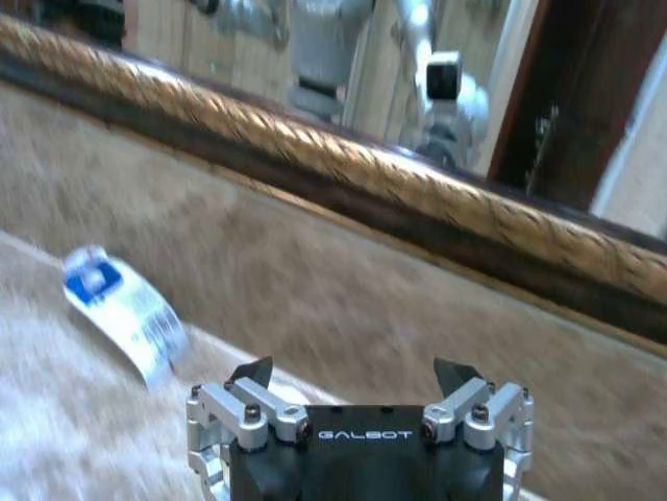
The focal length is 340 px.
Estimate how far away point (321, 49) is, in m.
1.014
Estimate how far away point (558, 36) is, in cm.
102.9
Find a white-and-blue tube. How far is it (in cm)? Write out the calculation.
Position in the image: (121, 307)
Edge pixels: (73, 252), (174, 362)
Size in pixels = sqrt((174 - 73)^2 + (362 - 252)^2) = 149 px
Physical size: about 13.2 cm
Distance = focal length * physical size / size in pixels = 340 * 13.2 / 149 = 30.1 cm
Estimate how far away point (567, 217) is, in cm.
22.9
